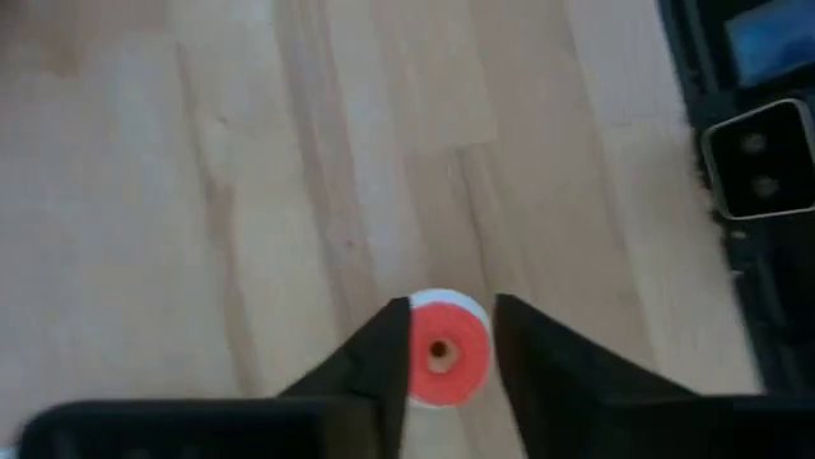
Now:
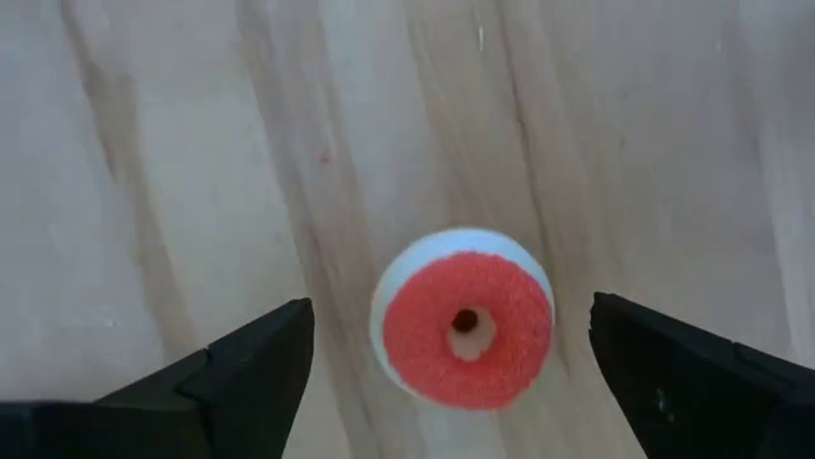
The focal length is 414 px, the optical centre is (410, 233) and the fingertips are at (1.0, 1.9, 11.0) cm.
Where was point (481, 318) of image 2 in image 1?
[450, 346]
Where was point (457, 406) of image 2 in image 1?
[435, 404]
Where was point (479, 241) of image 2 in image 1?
[447, 297]
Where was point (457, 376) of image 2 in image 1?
[435, 384]
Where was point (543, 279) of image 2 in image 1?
[485, 320]
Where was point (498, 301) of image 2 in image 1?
[459, 334]
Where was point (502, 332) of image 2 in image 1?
[462, 354]
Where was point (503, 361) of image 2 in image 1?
[462, 372]
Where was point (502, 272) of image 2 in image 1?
[462, 316]
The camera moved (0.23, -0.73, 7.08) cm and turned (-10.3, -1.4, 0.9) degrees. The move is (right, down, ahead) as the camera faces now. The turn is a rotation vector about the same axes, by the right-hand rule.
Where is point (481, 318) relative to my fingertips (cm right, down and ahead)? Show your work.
Same point in image 1: (450, 346)
Lens distortion: small
Corrected for the turn = (450, 346) rotated by (10.3, 1.4, -0.9) degrees = (460, 268)
Disparity in y = 268 − 318 = -50 px
Pixels from centre = 268 − 233 = 35 px
Depth = (focal length × move down − pixels from centre × move ahead) ÷ disparity = (414 × (-0.73) − 35 × 7.08) ÷ (-50) = (-302.22 − 247.8) ÷ (-50) = -550.02 ÷ (-50) = 11.0 cm
Right of the camera = (x − centre x) × depth ÷ focal length = (481 − 410) × 11.0 ÷ 414 = 1.9 cm
Down from the camera = (y − centre y) × depth ÷ focal length = (318 − 233) × 11.0 ÷ 414 = 2.3 cm
Offset = (right, down, depth) − fingertips = (1.9, 2.3, 11.0) − (1.0, 1.9, 11.0) = (0.9, 0.4, 0.0) cm
If I closed now, would that point be between the fingertips? yes
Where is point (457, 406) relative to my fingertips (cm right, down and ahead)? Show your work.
Same point in image 1: (435, 404)
Lens distortion: small
Corrected for the turn = (435, 404) rotated by (10.3, 1.4, -0.9) degrees = (446, 322)
Disparity in y = 322 − 406 = -84 px
Pixels from centre = 322 − 233 = 89 px
Depth = (focal length × move down − pixels from centre × move ahead) ÷ disparity = (414 × (-0.73) − 89 × 7.08) ÷ (-84) = (-302.22 − 630.12) ÷ (-84) = -932.34 ÷ (-84) = 11.1 cm
Right of the camera = (x − centre x) × depth ÷ focal length = (457 − 410) × 11.1 ÷ 414 = 1.3 cm
Down from the camera = (y − centre y) × depth ÷ focal length = (406 − 233) × 11.1 ÷ 414 = 4.6 cm
Offset = (right, down, depth) − fingertips = (1.3, 4.6, 11.1) − (1.0, 1.9, 11.0) = (0.3, 2.7, 0.1) cm
If I closed now, would that point be between the fingertips? no
